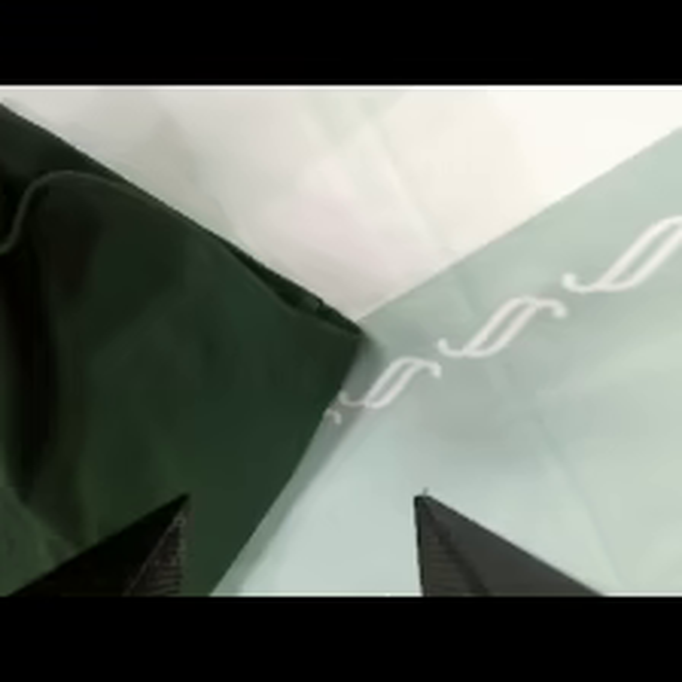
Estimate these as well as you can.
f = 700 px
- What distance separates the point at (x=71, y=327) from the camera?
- 9.9 inches
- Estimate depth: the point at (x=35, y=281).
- 9.9 inches
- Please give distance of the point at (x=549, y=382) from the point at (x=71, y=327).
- 6.4 inches
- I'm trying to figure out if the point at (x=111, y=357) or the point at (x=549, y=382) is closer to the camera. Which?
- the point at (x=549, y=382)
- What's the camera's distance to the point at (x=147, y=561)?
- 6.0 inches
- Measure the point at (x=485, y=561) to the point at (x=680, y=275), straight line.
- 3.0 inches
